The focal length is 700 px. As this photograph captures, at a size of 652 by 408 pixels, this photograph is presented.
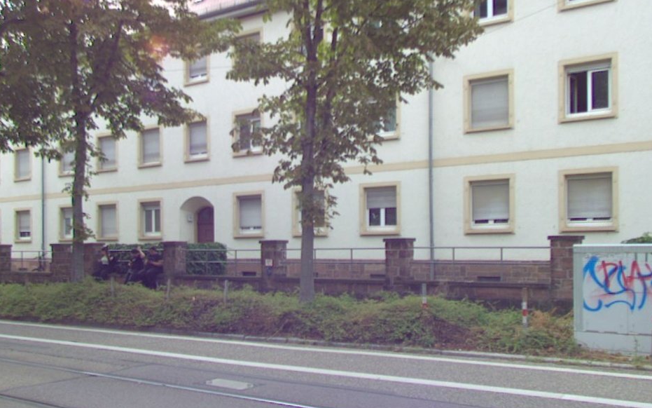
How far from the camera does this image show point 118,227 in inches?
1173

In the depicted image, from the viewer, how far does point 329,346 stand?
11.2 m

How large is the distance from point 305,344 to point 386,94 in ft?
15.0

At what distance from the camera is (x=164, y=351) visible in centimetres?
1035

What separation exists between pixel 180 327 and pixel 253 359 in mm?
3690

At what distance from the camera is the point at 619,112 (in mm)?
19579

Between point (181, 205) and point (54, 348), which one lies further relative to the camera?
point (181, 205)

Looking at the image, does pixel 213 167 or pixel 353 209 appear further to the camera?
pixel 213 167

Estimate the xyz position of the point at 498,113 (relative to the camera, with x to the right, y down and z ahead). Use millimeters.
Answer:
(5040, -2588, 21470)

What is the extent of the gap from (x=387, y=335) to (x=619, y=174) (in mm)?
11159

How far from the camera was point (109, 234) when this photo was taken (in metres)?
30.3

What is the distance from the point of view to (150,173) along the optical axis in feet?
94.4

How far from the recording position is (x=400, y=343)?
10937mm

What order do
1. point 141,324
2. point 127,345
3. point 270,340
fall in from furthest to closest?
1. point 141,324
2. point 270,340
3. point 127,345

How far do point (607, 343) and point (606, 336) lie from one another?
10 cm

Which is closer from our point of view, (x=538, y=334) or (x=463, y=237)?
(x=538, y=334)

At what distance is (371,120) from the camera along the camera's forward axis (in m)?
12.4

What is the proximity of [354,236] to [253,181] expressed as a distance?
4.69m

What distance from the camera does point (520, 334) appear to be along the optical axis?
1065cm

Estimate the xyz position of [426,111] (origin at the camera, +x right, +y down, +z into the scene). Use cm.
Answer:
(306, -280, 2246)

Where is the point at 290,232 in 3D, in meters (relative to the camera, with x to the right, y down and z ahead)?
(-1.30, 1.00, 24.96)

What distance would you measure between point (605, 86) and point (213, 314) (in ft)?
55.7

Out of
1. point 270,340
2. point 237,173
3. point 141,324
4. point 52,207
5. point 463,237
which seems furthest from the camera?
point 52,207
